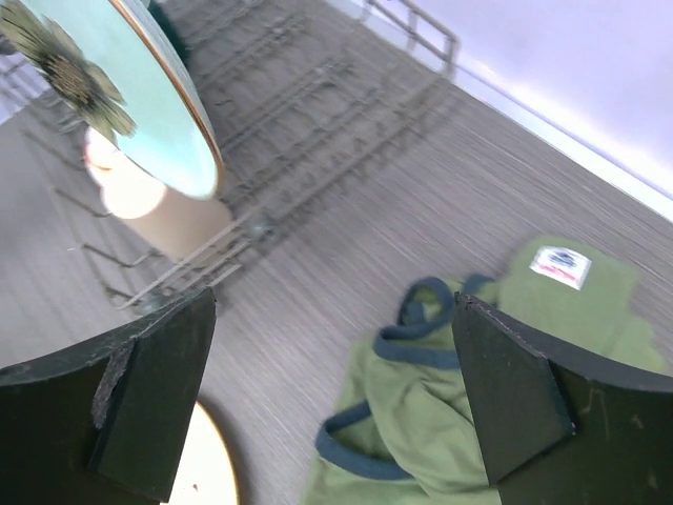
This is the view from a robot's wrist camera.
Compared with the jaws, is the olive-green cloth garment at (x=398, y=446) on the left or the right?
Right.
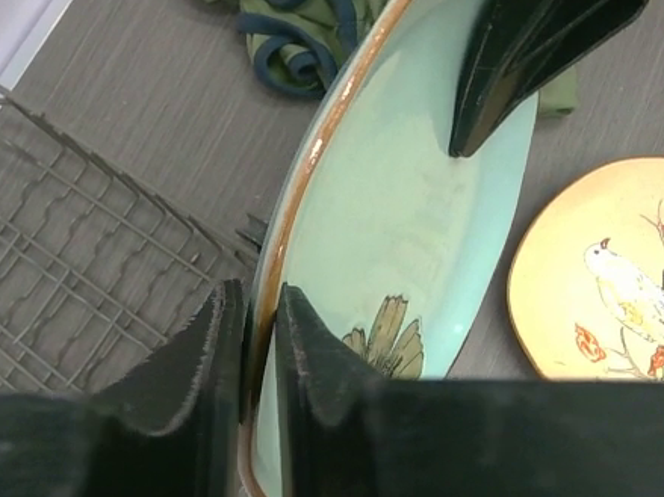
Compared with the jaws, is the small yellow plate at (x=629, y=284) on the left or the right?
Right.
